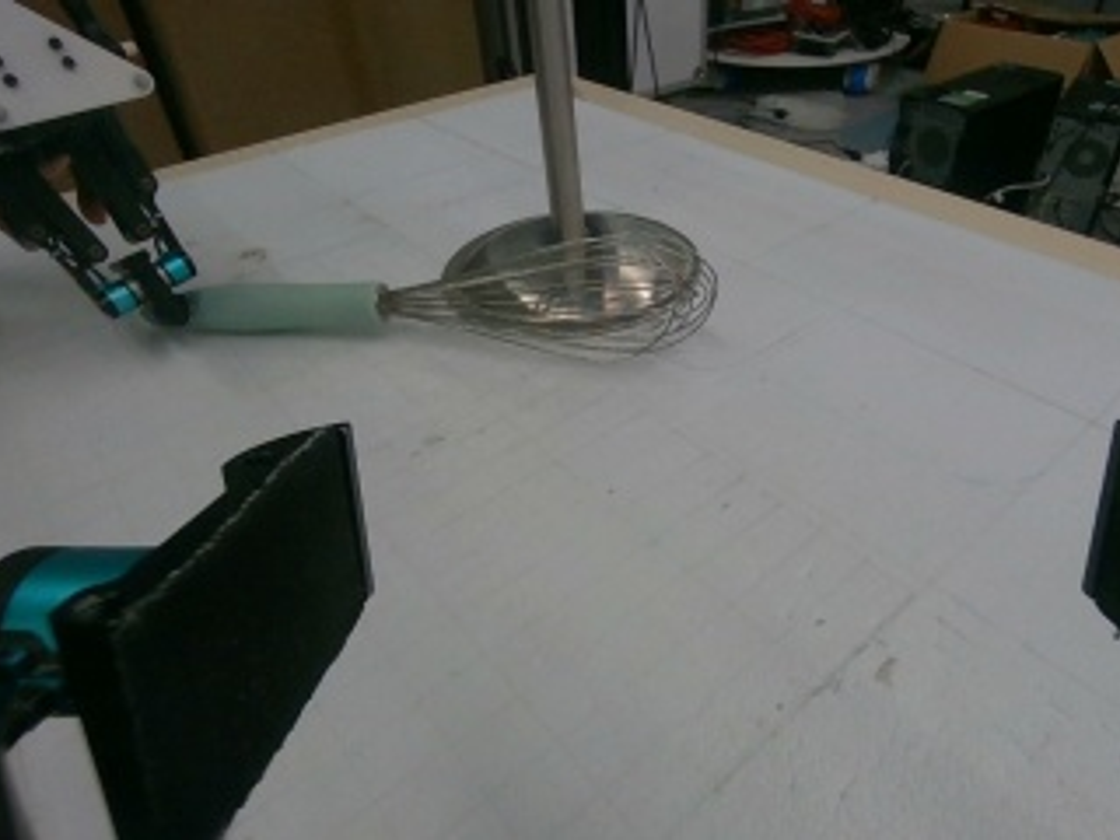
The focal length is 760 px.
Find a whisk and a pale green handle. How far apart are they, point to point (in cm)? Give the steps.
Whisk: pixel (600, 295), depth ≈ 40.4 cm
Pale green handle: pixel (250, 306), depth ≈ 38.7 cm
Difference across the image ≈ 17.8 cm
Depth difference = 40.4 - 38.7 = 1.7 cm
Straight-line distance = √(difference across the image² + depth difference²) = √(17.8² + 1.7²) = 17.9 cm
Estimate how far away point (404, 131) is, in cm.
64.5
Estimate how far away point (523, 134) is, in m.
0.624
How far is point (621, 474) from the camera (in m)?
0.303
